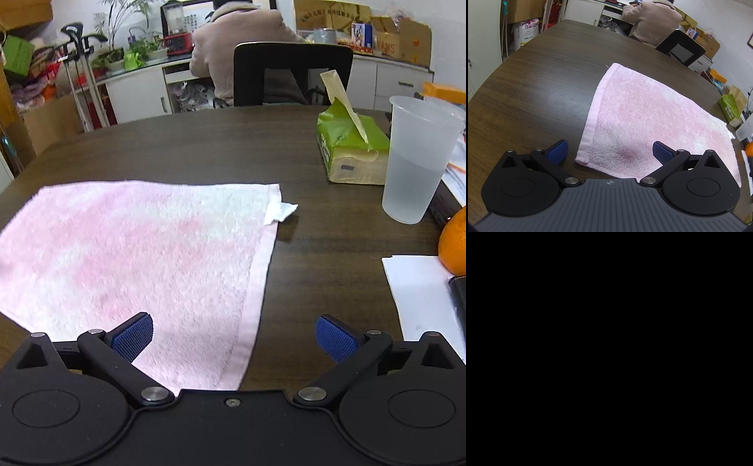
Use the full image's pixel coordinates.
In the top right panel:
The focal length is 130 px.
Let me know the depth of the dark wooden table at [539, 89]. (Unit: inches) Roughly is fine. 8
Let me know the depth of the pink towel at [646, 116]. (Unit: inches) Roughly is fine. 9
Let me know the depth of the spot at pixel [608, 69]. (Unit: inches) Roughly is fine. 11
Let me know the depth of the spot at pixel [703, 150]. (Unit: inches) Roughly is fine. 9
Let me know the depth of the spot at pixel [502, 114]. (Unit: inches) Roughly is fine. 6
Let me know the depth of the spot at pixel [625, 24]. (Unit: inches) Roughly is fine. 58
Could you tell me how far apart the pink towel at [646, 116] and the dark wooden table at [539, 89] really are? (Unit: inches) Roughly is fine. 7
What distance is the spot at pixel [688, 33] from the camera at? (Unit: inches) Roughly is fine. 59
